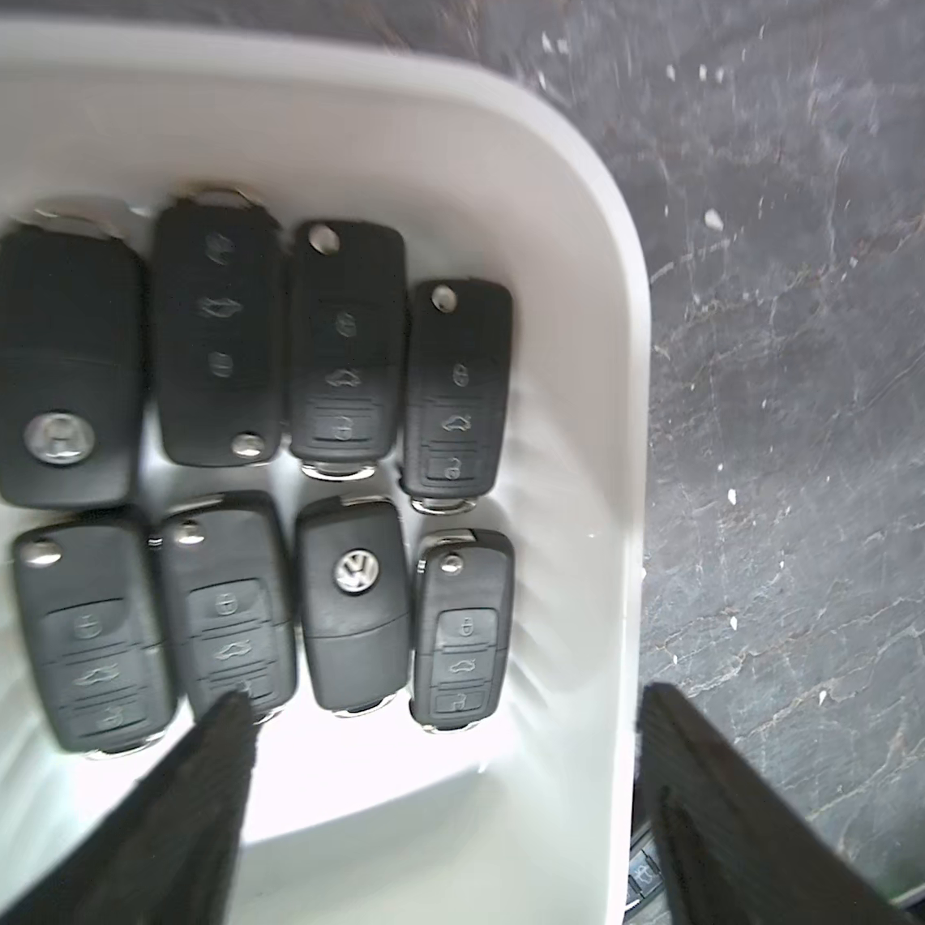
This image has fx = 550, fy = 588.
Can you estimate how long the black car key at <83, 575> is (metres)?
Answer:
0.063
